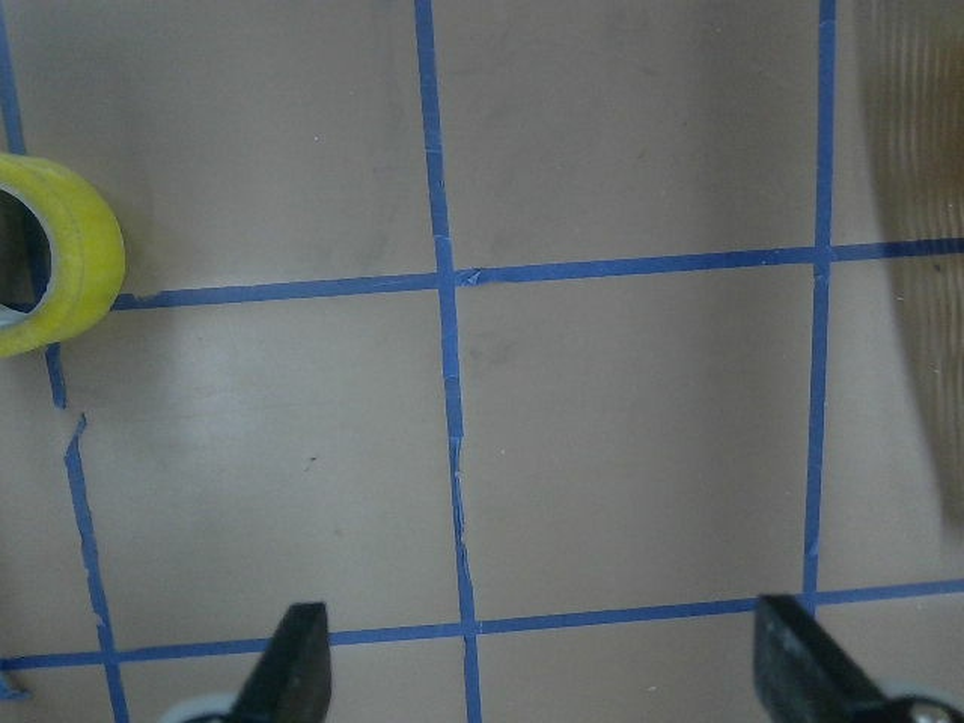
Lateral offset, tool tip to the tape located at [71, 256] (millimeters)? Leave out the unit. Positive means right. -234
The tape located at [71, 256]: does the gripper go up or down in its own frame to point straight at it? up
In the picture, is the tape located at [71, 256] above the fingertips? yes
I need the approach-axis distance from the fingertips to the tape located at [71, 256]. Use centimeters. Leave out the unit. 22.2
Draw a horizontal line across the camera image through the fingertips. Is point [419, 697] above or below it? below
